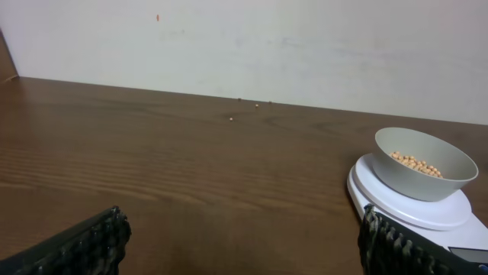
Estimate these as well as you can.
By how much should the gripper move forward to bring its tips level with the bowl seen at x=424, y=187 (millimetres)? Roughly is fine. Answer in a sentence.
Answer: The approach-axis offset between the TCP and the bowl is 162 millimeters.
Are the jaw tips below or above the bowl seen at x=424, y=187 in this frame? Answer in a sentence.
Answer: In the frame, the jaw tips are below the bowl seen at x=424, y=187.
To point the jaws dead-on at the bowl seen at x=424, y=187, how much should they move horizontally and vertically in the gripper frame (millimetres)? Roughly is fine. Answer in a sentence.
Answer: The alignment correction needed for the bowl seen at x=424, y=187 in the gripper's own frame is 210 millimeters to the right and 106 millimeters down.
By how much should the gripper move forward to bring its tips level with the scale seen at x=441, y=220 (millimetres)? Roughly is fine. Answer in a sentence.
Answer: The approach-axis offset between the TCP and the scale is 143 millimeters.
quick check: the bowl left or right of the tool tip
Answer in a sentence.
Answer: Compared with the jaws, the bowl is off to the right.
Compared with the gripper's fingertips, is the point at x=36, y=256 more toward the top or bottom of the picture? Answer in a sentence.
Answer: The point at x=36, y=256 is closer to the bottom edge than the gripper's fingertips.
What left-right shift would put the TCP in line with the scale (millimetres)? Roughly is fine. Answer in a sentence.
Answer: The lateral move that lines the hand up with the scale is 228 millimeters to the right.
